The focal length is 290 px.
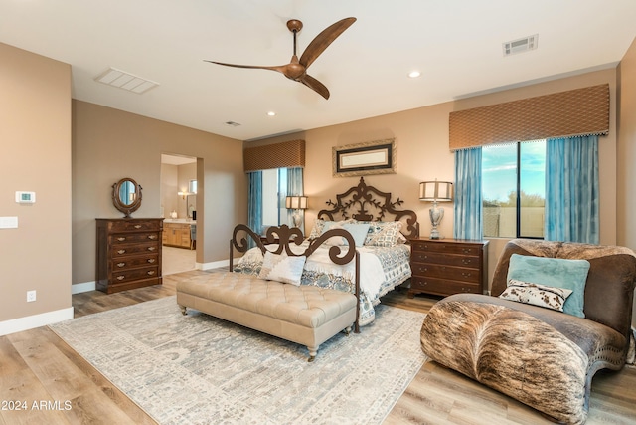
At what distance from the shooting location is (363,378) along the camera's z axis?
2283 mm

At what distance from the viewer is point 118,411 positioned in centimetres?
189

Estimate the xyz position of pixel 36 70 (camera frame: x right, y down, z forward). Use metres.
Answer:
(-3.16, -1.59, 3.27)

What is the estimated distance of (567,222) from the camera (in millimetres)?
3721

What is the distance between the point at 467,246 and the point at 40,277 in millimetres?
5228

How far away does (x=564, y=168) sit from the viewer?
148 inches

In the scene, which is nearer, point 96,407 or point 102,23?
point 96,407

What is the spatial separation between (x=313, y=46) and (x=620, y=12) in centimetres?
268

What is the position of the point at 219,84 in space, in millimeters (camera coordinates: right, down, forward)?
(-1355, -1756, 3996)

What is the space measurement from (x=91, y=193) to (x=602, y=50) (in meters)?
7.15

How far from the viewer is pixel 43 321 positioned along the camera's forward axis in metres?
3.31

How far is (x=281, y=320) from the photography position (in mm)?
2652

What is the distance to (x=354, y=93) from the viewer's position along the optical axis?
4.29m

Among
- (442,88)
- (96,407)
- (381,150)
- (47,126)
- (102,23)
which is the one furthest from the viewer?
(381,150)

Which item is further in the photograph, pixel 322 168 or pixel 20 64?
pixel 322 168

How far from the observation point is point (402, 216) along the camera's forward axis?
5.09 meters

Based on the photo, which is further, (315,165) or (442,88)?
(315,165)

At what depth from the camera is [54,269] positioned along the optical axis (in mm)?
3428

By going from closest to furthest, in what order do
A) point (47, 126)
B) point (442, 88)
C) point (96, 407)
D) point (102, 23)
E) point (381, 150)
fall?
point (96, 407), point (102, 23), point (47, 126), point (442, 88), point (381, 150)

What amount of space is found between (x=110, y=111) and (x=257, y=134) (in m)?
2.79

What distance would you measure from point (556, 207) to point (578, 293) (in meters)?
1.85

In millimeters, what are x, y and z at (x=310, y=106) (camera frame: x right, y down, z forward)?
(-123, -1759, 4824)

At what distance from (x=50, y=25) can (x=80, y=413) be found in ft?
11.0
